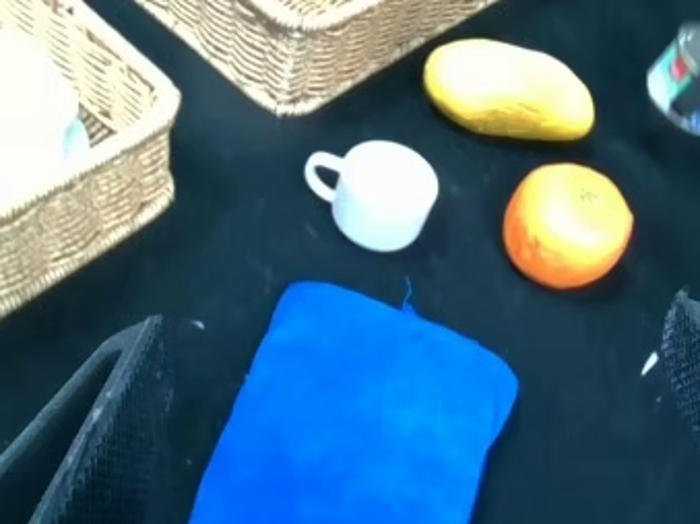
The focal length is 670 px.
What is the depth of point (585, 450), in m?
0.358
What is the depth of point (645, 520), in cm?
34.5
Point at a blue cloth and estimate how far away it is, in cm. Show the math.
Position in the image: (337, 496)
Opposite edges: (229, 419), (471, 503)
Apparent size = sqrt((471 - 229)^2 + (503 - 419)^2) = 256 px
True size ≈ 11.4 cm
Depth = focal length * true size / apparent size = 670 * 11.4 / 256 = 29.8 cm
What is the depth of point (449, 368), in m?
0.323
